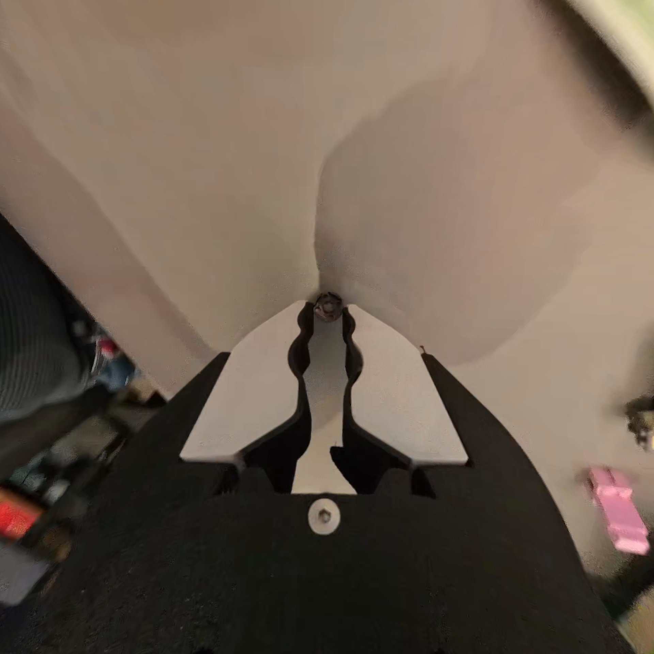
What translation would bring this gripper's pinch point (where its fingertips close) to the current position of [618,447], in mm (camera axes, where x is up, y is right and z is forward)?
(-84, 180, 26)

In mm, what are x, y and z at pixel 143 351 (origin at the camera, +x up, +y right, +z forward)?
(-23, -176, 263)

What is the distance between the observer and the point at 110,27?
114mm

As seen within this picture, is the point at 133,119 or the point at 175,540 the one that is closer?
the point at 175,540

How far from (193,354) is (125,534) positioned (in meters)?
0.209

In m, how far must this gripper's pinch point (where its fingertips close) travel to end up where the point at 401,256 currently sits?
0.045

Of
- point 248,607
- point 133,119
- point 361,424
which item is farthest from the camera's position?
point 133,119

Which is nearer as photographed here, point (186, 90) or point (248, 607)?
point (248, 607)

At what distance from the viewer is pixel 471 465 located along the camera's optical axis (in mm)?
62

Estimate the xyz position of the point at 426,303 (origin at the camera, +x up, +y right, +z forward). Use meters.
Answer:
(0.013, 0.054, 0.148)

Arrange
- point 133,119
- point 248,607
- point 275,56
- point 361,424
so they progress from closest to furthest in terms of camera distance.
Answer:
point 248,607, point 361,424, point 275,56, point 133,119

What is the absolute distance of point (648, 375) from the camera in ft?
0.448

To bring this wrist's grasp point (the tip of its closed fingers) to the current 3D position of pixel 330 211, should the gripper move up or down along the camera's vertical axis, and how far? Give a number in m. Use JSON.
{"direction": "up", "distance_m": 0.047}

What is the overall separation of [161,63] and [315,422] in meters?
0.250

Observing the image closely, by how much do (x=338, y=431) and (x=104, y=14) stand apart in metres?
0.283

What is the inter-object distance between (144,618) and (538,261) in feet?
0.526

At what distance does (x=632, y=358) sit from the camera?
0.439 feet

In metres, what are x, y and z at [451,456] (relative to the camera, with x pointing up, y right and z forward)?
(-0.030, 0.029, 0.064)

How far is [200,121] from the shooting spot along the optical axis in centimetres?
12.6

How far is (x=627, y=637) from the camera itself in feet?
0.767

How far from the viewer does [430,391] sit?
3.17 inches

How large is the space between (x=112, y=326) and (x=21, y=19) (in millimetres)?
198

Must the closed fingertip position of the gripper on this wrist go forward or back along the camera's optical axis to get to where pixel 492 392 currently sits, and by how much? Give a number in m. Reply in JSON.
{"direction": "forward", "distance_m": 0.029}

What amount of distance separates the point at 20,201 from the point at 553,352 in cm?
34.8

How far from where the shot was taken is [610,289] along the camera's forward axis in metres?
0.119

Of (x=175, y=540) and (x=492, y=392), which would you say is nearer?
(x=175, y=540)

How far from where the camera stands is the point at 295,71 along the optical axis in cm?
10.6
